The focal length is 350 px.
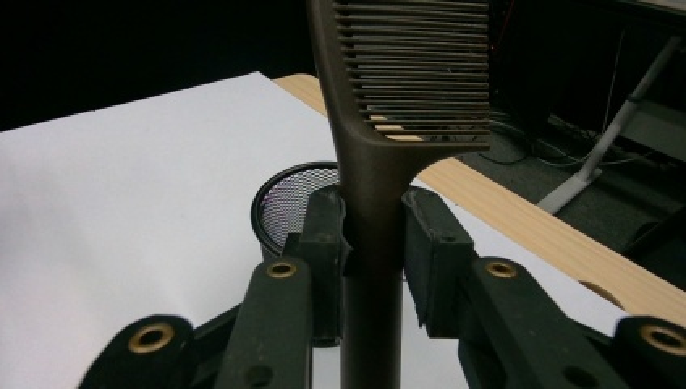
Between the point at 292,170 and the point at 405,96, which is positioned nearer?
the point at 405,96

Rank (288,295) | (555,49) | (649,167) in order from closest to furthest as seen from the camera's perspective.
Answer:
(288,295) → (555,49) → (649,167)

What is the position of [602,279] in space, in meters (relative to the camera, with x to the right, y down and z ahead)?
(0.246, 0.081, 0.330)

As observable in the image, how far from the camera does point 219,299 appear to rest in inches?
10.68

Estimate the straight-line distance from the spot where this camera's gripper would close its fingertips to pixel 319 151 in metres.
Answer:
0.324

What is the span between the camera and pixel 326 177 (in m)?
0.240

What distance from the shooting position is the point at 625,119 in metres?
1.254

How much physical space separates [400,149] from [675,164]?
78.68 inches

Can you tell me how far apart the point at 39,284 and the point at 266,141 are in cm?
25.7

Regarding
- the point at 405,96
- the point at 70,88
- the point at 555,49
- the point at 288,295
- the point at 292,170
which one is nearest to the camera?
the point at 288,295

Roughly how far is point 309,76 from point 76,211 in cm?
42.2

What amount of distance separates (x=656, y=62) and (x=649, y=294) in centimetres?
122.0

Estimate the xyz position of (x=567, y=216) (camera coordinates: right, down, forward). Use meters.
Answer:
(0.858, 0.086, 1.334)

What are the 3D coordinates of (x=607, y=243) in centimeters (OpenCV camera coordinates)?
(94.2, 17.8, 123.9)

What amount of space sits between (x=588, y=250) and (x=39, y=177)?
0.571 metres

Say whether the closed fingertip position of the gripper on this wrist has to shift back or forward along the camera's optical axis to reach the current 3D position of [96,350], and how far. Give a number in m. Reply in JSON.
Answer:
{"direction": "forward", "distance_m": 0.124}

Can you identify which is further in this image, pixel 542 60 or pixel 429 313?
pixel 542 60

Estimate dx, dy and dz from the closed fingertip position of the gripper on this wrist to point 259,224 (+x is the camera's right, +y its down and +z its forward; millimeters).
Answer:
(-56, 11, 87)

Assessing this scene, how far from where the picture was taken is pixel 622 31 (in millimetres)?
1357

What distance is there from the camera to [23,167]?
0.372 metres

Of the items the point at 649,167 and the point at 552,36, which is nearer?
the point at 552,36

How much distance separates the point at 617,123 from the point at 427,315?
5.185 ft

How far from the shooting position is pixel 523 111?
165.7 centimetres

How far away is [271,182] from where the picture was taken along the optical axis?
22.6 cm

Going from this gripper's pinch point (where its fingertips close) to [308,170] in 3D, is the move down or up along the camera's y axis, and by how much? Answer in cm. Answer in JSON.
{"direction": "up", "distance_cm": 2.2}

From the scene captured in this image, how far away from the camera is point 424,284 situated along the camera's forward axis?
78 mm

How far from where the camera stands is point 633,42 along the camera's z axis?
1343 mm
